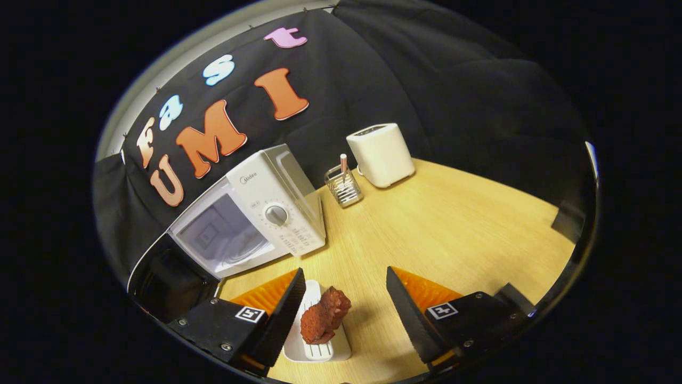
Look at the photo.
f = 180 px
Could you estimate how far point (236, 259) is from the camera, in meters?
0.358m
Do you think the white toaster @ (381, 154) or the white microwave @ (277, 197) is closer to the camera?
the white microwave
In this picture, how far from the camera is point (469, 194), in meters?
0.259m
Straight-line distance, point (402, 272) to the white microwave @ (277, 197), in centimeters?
21.8cm
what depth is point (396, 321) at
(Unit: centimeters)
13.7cm
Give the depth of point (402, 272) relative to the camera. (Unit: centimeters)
12.4cm
